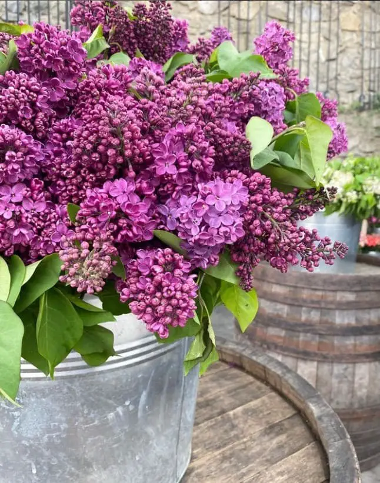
Width-wise, the leafy green foliage at pixel (56,327) comes in at 5.5 centimetres.
Width-wise, the galvanized metal bucket at pixel (336,233) comes in at 24.8 centimetres.
Width-wise, the magenta lilac flower at pixel (160,289) comes in at 9.6 centimetres.
